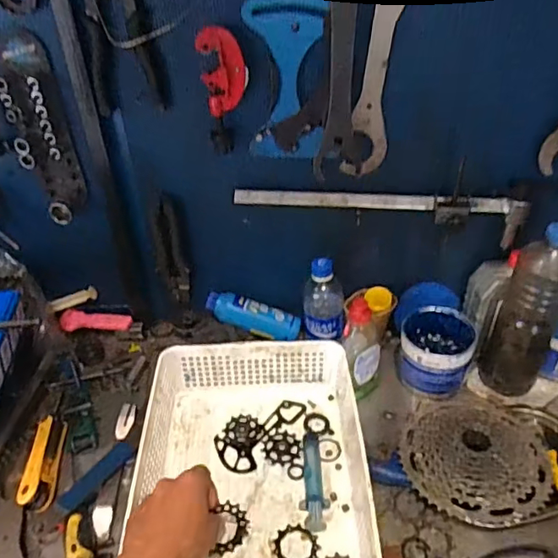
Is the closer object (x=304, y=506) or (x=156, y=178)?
(x=304, y=506)

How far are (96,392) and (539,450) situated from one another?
24.30 inches

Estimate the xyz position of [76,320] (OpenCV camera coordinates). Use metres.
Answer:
(-0.339, 0.070, 0.901)

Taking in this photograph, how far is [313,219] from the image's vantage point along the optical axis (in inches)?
30.27

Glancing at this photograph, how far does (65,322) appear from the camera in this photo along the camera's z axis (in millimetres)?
898

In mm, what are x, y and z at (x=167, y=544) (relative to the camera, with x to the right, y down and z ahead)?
(-93, 222, 448)

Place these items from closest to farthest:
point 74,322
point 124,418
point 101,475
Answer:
point 101,475
point 124,418
point 74,322

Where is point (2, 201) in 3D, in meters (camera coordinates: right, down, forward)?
(-0.409, -0.115, 0.798)

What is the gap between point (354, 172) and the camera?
717 millimetres

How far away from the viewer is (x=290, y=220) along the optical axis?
2.547 feet

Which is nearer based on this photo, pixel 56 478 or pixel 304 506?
pixel 304 506

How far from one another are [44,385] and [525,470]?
0.67 m

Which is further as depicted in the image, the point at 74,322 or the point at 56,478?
the point at 74,322

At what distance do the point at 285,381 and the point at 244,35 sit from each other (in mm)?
451

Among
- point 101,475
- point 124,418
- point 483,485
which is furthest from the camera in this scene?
point 124,418

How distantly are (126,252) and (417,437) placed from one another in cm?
50.9

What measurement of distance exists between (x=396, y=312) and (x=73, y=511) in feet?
1.69

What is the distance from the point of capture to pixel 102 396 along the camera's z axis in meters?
0.80

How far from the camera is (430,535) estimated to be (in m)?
0.61

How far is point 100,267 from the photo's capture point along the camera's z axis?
2.863 feet

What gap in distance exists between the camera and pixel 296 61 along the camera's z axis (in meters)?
0.65

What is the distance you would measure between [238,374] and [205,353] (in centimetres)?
6.1

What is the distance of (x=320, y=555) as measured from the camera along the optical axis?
0.57 m
